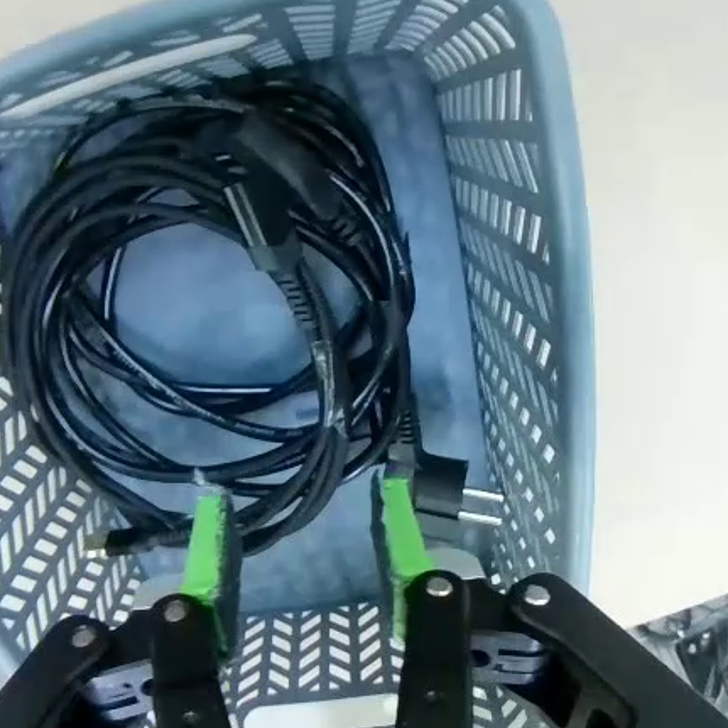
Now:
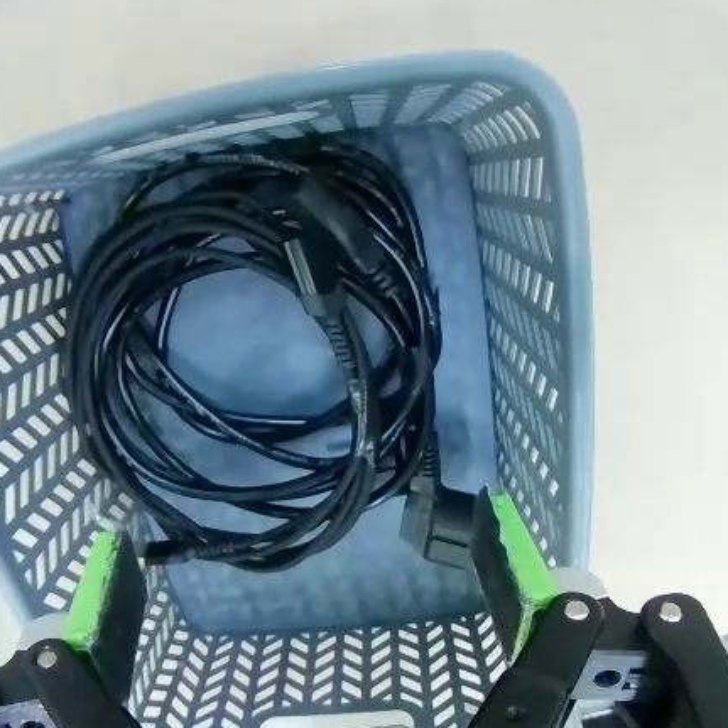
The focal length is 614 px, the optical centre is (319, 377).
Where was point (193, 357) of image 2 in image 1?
[143, 326]
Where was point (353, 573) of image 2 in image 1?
[334, 548]
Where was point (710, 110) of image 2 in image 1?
[697, 34]
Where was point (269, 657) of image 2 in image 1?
[251, 642]
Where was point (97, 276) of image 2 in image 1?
[30, 240]
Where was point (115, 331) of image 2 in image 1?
[55, 302]
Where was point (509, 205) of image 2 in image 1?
[483, 133]
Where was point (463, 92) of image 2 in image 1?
[421, 2]
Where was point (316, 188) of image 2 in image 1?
[262, 126]
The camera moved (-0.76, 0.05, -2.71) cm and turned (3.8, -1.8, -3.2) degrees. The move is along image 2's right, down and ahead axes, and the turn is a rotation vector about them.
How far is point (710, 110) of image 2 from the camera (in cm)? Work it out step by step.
In image 1: (697, 34)
Lens distortion: too large to triangulate
Depth by eye ≈ 24.3 cm
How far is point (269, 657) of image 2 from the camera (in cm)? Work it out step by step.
In image 1: (251, 642)
Lens distortion: too large to triangulate
Depth by eye ≈ 34.9 cm
